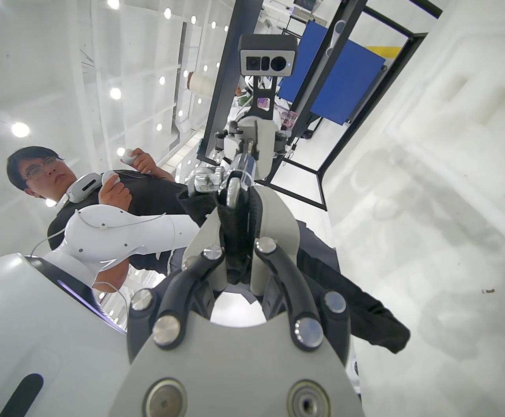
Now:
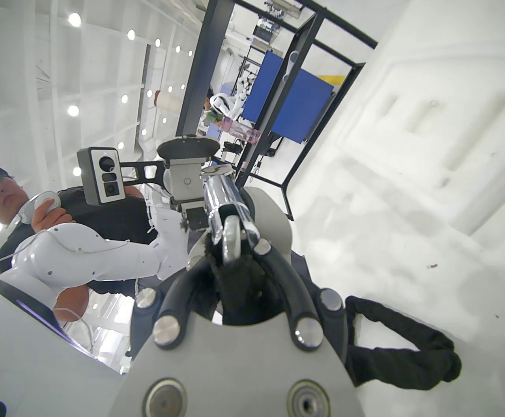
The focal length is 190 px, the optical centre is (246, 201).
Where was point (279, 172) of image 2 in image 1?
[316, 157]
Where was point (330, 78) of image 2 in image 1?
[382, 50]
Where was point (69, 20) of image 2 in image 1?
[108, 3]
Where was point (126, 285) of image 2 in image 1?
[160, 260]
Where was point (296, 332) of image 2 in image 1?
on the gripper
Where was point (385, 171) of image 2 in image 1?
[446, 171]
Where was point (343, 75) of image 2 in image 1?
[397, 46]
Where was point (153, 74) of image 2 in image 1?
[189, 53]
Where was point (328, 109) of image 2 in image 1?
[377, 86]
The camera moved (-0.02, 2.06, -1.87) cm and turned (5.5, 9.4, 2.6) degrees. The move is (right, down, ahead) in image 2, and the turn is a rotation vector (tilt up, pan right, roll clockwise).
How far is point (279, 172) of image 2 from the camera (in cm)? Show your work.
Match in image 1: (316, 157)
Lens distortion: small
Corrected for the turn = (316, 157) rotated by (-5.5, -9.4, -2.6) degrees = (280, 175)
Parallax in y = 175 - 172 = 3 px, too small to triangulate
Depth ~ 216.1 cm
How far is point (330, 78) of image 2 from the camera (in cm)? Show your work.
Match in image 1: (382, 50)
Lens distortion: too large to triangulate
Depth ~ 150.0 cm
